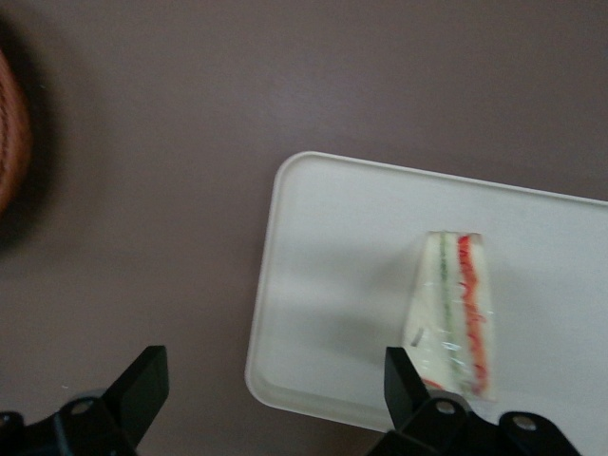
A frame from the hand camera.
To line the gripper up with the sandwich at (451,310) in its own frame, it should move 14 centimeters right and 5 centimeters down.
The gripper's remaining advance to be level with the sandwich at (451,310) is 16 centimeters.
